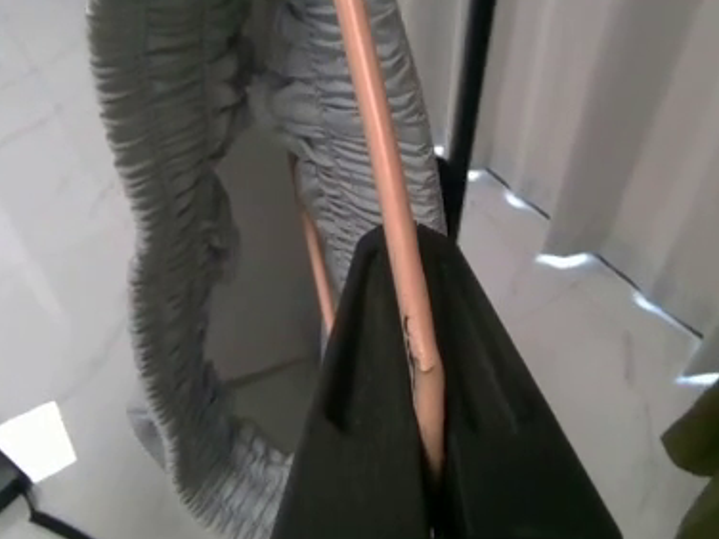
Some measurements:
depth of the spot at pixel 566,350
[m] Reply in plain English.

The scene depth at the spot at pixel 566,350 is 1.31m.

Work out how far the spot at pixel 668,517 is from the camera's viewpoint. [m] Reply in plain English.

The spot at pixel 668,517 appears at a camera distance of 1.08m.

Which has more distance from the camera: the spot at pixel 43,109 or the spot at pixel 574,0? Reply in plain English.

In terms of distance to the camera, between the spot at pixel 574,0 and the spot at pixel 43,109 the larger belongs to the spot at pixel 43,109.

Please tell me the depth of the spot at pixel 20,264 as seen from the camera. [m] Reply in plain English.

In this image, the depth of the spot at pixel 20,264 is roughly 1.46m.

